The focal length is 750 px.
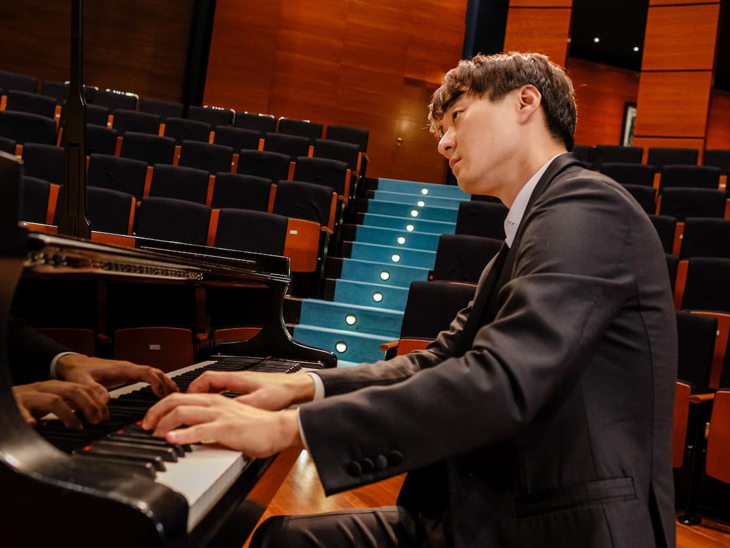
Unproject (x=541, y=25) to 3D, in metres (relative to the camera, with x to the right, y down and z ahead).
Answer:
(1.61, -2.27, 7.04)

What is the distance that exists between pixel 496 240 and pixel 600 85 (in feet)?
21.9

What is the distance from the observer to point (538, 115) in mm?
903

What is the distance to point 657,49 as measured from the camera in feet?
22.3

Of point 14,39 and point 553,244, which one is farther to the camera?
point 14,39

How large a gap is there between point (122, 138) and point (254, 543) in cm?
406

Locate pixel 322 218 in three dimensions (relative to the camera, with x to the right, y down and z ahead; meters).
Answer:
(-0.23, -0.30, 4.10)

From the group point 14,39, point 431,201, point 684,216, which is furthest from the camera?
point 14,39

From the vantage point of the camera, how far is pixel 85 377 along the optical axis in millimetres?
742

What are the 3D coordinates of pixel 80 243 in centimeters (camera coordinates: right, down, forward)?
(-23, -2, 59)

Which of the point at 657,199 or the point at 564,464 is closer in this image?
the point at 564,464

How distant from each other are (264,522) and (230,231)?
265cm

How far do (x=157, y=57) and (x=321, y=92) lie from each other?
1.65m

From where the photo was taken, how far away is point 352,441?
2.05ft

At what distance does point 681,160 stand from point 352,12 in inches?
135

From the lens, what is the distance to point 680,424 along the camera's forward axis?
2.51 m

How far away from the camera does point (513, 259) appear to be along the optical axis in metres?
0.83

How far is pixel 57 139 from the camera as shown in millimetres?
4434

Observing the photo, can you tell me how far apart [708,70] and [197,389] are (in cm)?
677

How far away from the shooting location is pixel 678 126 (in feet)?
22.0

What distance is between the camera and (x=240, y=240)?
11.4 ft

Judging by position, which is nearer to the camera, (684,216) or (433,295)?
(433,295)

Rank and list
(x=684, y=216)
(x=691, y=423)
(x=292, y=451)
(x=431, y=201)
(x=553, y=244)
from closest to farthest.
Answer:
(x=553, y=244)
(x=292, y=451)
(x=691, y=423)
(x=684, y=216)
(x=431, y=201)
